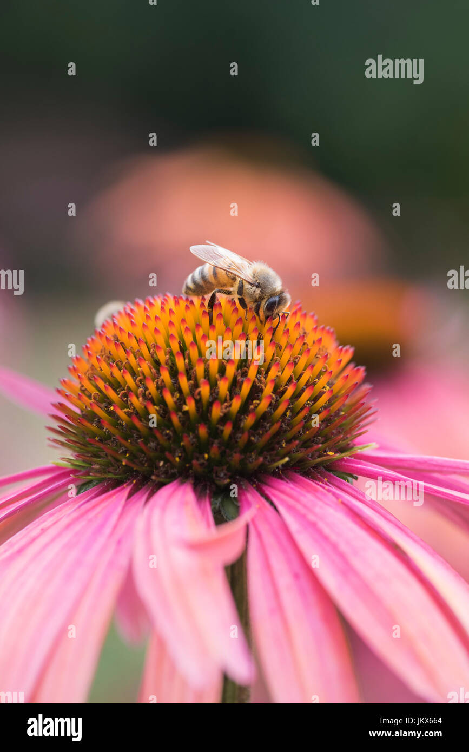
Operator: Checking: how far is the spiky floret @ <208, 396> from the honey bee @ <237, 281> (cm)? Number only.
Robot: 2.1
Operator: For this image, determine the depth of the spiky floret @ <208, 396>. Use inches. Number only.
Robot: 4.3
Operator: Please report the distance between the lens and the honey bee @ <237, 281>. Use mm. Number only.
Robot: 125
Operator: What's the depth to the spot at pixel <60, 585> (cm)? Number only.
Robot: 9.3
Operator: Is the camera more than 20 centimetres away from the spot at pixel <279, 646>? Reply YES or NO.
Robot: NO.
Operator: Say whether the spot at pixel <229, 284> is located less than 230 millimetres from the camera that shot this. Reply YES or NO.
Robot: YES.
